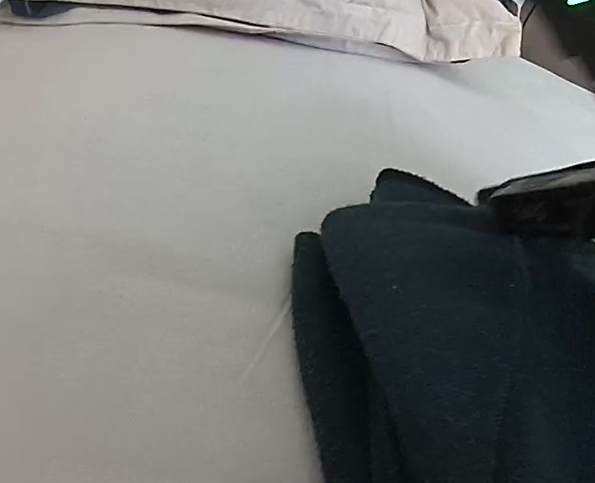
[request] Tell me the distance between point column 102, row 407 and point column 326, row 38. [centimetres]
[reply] Best guess: 54.4 cm.
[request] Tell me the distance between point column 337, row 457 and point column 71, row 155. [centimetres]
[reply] Best guess: 22.7 cm.
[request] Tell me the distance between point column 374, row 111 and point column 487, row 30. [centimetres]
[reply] Best guess: 29.2 cm.
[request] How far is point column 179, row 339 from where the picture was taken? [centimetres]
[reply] About 16.6 cm from the camera.
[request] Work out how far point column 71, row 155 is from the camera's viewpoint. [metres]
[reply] The depth is 0.260 m.
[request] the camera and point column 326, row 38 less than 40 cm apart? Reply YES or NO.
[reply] NO
